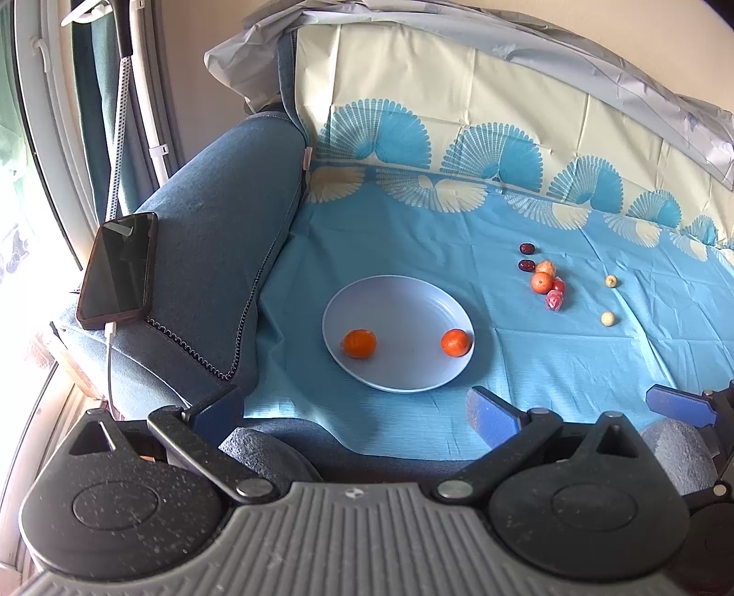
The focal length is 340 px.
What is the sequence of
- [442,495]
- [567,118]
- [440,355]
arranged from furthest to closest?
[567,118] → [440,355] → [442,495]

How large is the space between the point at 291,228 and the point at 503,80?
0.591 metres

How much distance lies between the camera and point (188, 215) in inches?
14.28

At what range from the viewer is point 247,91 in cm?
66.5

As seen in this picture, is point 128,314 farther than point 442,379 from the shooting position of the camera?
No

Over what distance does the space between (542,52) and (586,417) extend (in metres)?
0.762

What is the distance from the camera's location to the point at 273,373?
14.39 inches

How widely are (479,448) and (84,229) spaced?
1221mm

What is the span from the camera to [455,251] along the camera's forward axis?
596mm

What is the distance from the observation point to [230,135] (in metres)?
0.585

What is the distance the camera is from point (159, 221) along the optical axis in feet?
1.119

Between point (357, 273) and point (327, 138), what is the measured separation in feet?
1.238

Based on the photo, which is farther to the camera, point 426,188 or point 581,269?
point 426,188

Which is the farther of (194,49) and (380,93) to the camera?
(194,49)

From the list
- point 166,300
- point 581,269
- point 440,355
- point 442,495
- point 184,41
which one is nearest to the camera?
point 442,495

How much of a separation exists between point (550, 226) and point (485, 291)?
32.4 centimetres

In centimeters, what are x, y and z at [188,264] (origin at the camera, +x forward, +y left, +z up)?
(32.5, 17.7, 4.3)

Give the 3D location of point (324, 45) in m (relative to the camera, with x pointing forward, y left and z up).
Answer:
(0.594, 0.073, 0.580)

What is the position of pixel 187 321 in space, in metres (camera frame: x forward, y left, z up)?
(0.295, 0.160, -0.014)

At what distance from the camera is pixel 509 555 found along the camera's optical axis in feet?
0.133

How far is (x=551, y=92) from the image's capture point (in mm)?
600

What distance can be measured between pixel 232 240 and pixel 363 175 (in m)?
0.455

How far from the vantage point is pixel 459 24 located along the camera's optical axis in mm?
524
